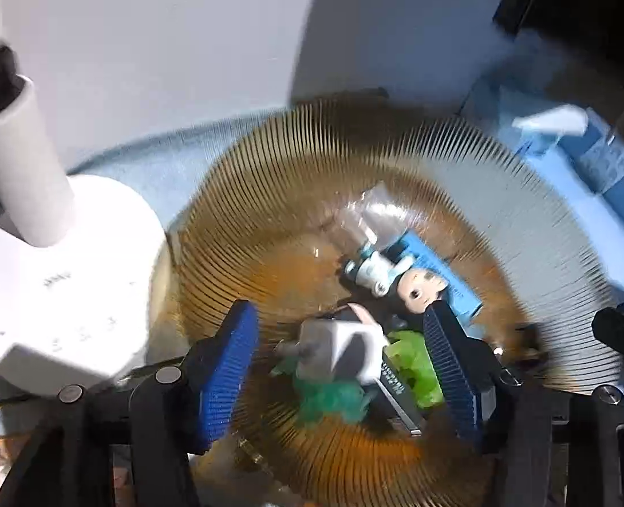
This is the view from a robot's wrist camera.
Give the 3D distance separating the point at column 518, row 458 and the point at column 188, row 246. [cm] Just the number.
14.3
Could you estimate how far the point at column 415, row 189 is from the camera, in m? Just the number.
0.286
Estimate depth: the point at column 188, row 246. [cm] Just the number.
15.0
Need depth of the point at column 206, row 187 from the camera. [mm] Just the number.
164
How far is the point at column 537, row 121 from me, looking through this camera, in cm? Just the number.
32.7
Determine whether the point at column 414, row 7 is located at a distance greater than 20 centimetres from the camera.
Yes.
